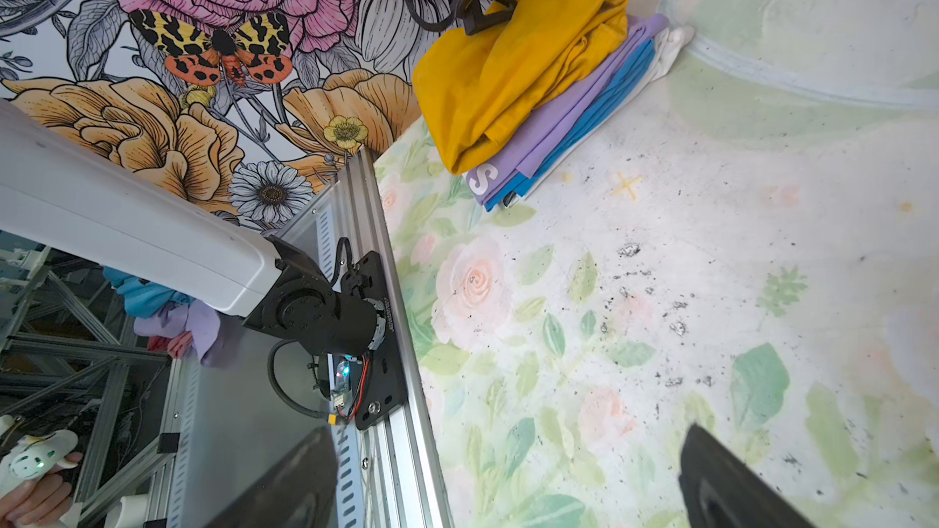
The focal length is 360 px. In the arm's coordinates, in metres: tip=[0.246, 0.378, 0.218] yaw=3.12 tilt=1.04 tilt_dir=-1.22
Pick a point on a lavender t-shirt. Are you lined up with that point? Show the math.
Lavender t-shirt: pixel (558, 122)
Going straight down, the gripper lands at: (659, 437)
Error right in the picture ≈ -0.035 m
Error up in the picture ≈ 0.247 m
Picture right, in the arm's axes = (cos(yaw), sin(yaw)) = (cos(3.12), sin(3.12)) = (-1.000, 0.022)
Picture up, in the arm's axes = (-sin(yaw), cos(yaw)) = (-0.022, -1.000)
Move = error right × picture right + error up × picture up = -0.035 × (-1.000, 0.022) + 0.247 × (-0.022, -1.000) = (0.030, -0.248) m
Target = tip + move = (0.246, 0.378) + (0.030, -0.248) = (0.276, 0.130) m
Length of the move = √(0.030² + (-0.248)²) = 0.250 m
Lined up (within 0.02 m)? 0.250 ≥ 0.02, so no
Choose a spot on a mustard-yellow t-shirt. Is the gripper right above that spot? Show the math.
Mustard-yellow t-shirt: pixel (505, 66)
Going straight down, the gripper lands at: (659, 437)
Error right in the picture ≈ -0.072 m
Error up in the picture ≈ 0.304 m
Picture right, in the arm's axes = (cos(yaw), sin(yaw)) = (cos(3.12), sin(3.12)) = (-1.000, 0.022)
Picture up, in the arm's axes = (-sin(yaw), cos(yaw)) = (-0.022, -1.000)
Move = error right × picture right + error up × picture up = -0.072 × (-1.000, 0.022) + 0.304 × (-0.022, -1.000) = (0.065, -0.306) m
Target = tip + move = (0.246, 0.378) + (0.065, -0.306) = (0.311, 0.072) m
Length of the move = √(0.065² + (-0.306)²) = 0.313 m
Lined up (within 0.02 m)? 0.313 ≥ 0.02, so no
